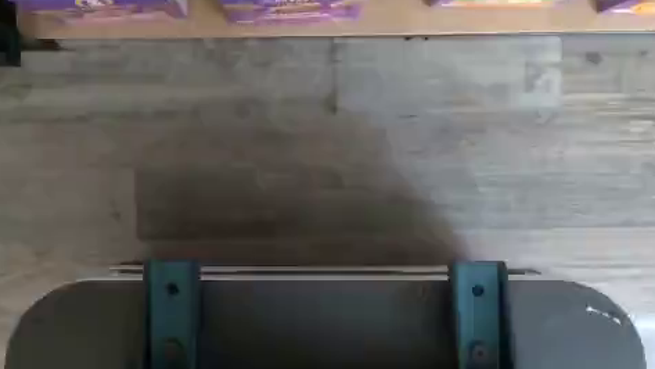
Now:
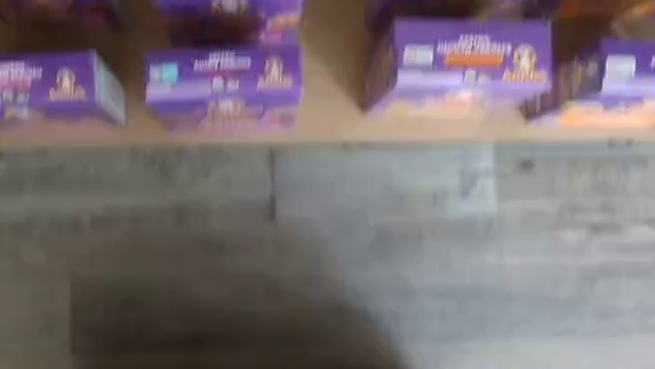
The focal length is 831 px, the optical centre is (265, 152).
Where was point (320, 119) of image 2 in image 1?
[384, 10]
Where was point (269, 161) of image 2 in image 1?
[330, 54]
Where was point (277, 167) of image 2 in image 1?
[339, 59]
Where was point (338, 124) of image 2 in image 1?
[403, 14]
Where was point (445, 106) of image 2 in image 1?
out of view
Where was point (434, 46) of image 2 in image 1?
out of view
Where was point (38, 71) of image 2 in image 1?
out of view
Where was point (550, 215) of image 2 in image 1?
[615, 107]
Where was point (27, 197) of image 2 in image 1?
[90, 89]
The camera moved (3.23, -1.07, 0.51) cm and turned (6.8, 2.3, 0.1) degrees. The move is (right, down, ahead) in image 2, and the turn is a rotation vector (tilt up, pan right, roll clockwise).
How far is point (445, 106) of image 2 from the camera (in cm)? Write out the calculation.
Match in image 1: out of view, so can't triangulate
Depth ~ 85.5 cm
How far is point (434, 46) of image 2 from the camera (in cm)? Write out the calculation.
Match in image 1: out of view, so can't triangulate
Depth ~ 74.4 cm
